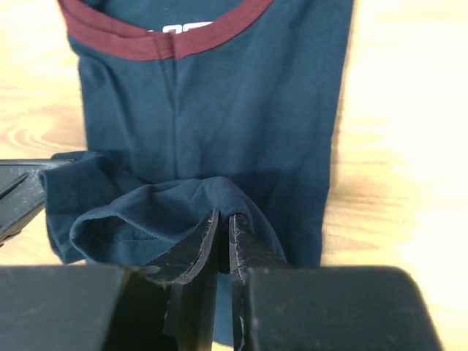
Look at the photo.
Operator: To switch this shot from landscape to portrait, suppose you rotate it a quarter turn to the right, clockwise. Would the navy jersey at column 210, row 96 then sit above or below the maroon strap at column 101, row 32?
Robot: Below
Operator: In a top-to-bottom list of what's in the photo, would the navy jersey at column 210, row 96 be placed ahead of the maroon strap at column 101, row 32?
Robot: No
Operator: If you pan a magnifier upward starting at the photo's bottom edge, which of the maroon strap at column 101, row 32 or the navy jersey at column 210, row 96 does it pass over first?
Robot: The navy jersey
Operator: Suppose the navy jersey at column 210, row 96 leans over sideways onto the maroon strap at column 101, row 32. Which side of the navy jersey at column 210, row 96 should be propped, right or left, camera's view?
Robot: Left
